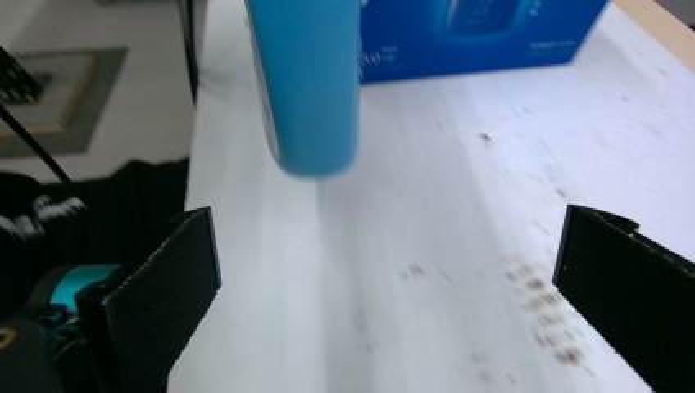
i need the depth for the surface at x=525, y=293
0.236 m.
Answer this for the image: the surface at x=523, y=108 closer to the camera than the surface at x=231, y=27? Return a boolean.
True
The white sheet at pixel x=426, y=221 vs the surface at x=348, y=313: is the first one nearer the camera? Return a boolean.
False
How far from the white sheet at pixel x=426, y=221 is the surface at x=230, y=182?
0.161 m.
